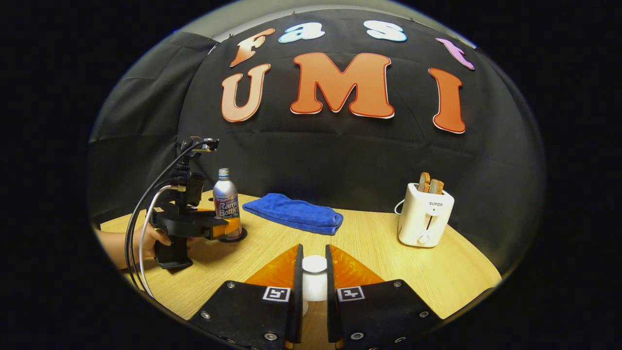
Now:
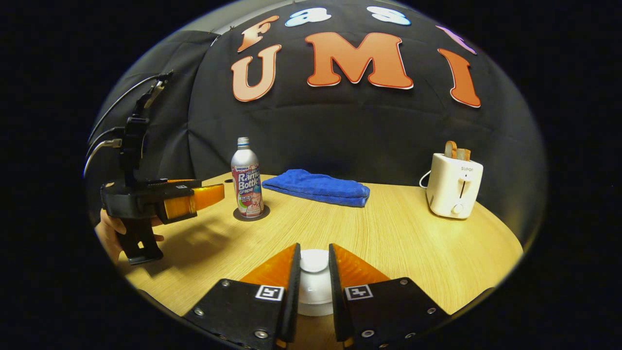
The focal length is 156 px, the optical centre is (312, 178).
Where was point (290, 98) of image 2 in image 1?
[273, 123]
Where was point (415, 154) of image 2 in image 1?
[391, 183]
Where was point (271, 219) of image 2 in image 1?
[247, 242]
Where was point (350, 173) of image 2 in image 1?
[328, 197]
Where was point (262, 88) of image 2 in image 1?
[248, 110]
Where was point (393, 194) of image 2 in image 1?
[365, 220]
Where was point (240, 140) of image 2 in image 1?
[221, 171]
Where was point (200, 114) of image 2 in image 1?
[190, 128]
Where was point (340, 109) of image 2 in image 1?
[320, 138]
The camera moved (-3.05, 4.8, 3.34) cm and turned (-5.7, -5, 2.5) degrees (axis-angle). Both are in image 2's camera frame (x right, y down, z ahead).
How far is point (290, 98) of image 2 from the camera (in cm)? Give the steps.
In image 1: (273, 123)
Lens distortion: too large to triangulate
Depth by eye ≈ 48.8 cm
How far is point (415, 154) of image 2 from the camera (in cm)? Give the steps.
In image 1: (391, 183)
Lens distortion: too large to triangulate
Depth by eye ≈ 42.9 cm
